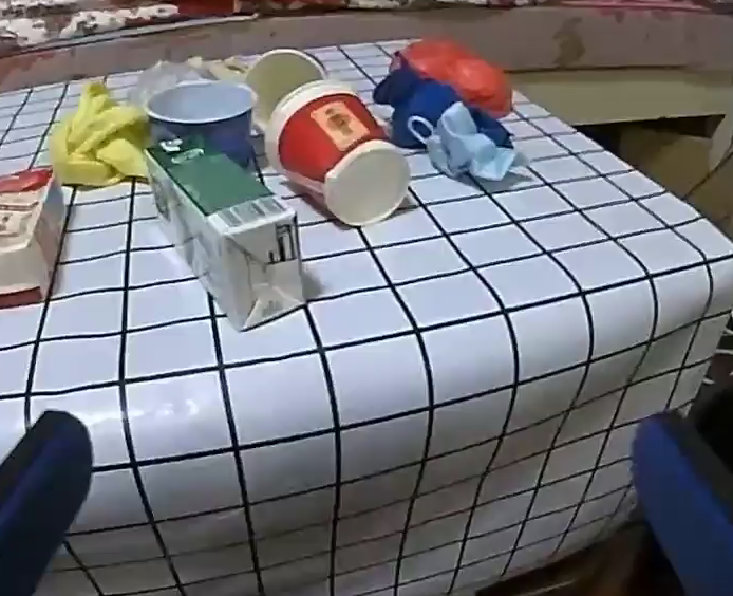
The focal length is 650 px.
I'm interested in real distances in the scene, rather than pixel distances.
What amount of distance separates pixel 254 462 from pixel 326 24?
64.3 cm

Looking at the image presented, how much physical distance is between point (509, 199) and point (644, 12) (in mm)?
719

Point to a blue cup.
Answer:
(201, 113)

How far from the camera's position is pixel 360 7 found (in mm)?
769

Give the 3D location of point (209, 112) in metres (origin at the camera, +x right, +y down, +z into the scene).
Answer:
(-0.115, -0.134, 0.451)

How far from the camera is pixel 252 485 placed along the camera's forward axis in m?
0.290

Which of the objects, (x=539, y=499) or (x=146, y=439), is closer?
(x=146, y=439)

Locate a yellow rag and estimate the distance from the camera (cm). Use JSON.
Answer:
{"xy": [100, 132], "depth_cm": 42.1}

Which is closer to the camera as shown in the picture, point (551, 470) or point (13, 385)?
point (13, 385)

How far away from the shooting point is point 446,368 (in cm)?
29.7

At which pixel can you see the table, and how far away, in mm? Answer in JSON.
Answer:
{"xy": [428, 314], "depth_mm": 309}

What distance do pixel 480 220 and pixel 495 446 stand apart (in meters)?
0.134

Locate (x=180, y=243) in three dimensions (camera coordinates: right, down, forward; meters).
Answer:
(-0.104, -0.029, 0.349)

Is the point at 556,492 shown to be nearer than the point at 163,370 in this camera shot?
No

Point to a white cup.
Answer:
[285, 74]

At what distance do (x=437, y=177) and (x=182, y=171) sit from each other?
18.3 cm

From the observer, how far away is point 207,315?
31.4 centimetres

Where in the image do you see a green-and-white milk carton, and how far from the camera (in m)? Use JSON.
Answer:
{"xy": [227, 217], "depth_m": 0.271}

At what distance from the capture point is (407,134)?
0.451 metres

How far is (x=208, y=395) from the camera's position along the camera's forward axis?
0.274 metres

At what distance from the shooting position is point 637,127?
3.637 feet

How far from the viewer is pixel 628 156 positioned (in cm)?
113.6
